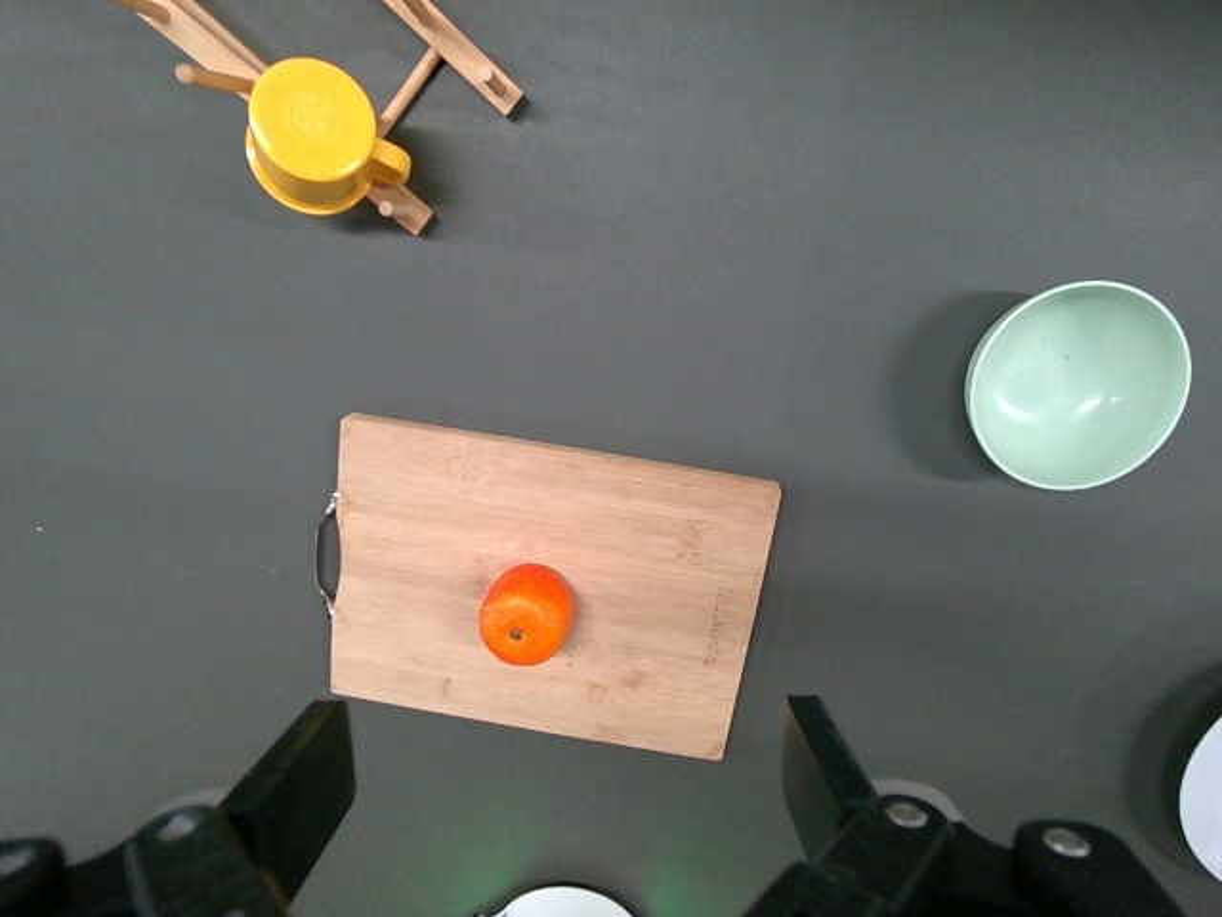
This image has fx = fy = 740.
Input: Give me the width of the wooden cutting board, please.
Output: About 329 mm, judging by the image.
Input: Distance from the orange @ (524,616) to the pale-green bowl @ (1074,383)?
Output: Roughly 417 mm.
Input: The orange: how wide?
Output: Around 65 mm across.
